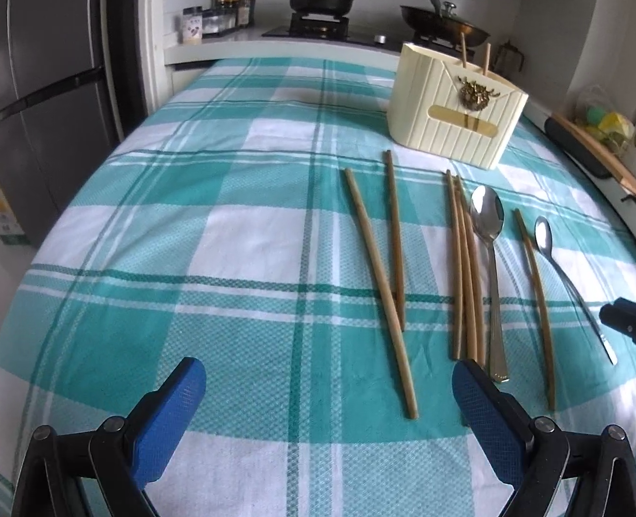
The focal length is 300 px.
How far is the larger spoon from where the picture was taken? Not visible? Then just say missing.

0.225 m

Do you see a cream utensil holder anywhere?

yes

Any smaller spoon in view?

yes

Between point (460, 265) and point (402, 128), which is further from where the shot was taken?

point (402, 128)

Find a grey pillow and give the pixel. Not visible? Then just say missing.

missing

